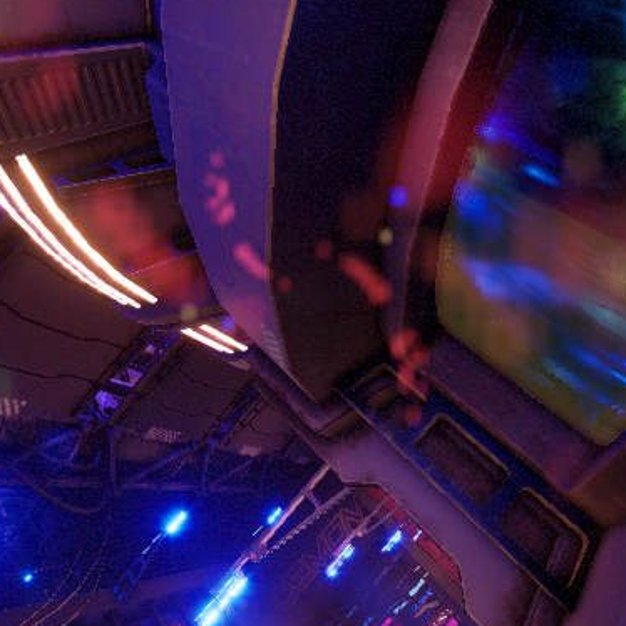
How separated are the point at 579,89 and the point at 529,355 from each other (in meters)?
1.24

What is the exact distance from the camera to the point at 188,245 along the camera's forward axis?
13.0 feet

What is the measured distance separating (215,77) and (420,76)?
717mm

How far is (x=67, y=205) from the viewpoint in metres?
3.22

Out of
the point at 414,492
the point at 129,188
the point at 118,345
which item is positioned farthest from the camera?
the point at 118,345

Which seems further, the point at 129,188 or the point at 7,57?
the point at 129,188

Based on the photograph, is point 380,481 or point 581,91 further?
point 380,481

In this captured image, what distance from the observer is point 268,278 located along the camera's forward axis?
220 cm

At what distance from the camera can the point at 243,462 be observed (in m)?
21.7

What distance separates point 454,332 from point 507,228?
1.04 meters

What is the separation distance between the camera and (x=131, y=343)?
34.6ft

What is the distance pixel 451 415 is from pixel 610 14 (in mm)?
2101

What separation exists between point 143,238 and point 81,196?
573 millimetres

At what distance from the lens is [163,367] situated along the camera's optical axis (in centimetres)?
1177

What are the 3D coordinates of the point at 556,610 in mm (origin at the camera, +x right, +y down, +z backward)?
(1210, 1469, -2842)

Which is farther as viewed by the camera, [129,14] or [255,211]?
[129,14]

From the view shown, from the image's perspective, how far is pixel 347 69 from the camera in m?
1.66

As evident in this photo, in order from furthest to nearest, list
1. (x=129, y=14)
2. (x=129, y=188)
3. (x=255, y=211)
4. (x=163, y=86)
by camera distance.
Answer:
(x=129, y=188)
(x=129, y=14)
(x=163, y=86)
(x=255, y=211)

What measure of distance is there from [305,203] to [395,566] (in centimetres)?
2881

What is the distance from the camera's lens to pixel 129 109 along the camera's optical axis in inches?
111

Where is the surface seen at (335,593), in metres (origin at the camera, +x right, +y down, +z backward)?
(1.02, 13.31, -26.96)

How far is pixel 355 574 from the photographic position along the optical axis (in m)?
26.9

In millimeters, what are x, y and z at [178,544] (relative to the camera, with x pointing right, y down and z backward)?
(-6837, 11521, -27840)
